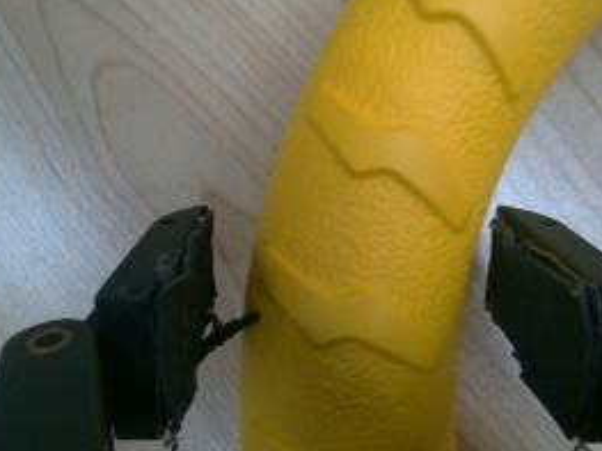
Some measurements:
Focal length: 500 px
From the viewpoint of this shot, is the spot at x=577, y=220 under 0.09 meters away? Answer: no
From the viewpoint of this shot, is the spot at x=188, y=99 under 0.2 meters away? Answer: yes
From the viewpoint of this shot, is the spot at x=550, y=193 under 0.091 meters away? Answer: no
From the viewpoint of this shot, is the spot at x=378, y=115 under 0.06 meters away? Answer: no
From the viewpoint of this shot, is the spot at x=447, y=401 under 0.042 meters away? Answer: no
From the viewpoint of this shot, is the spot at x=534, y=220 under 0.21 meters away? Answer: yes
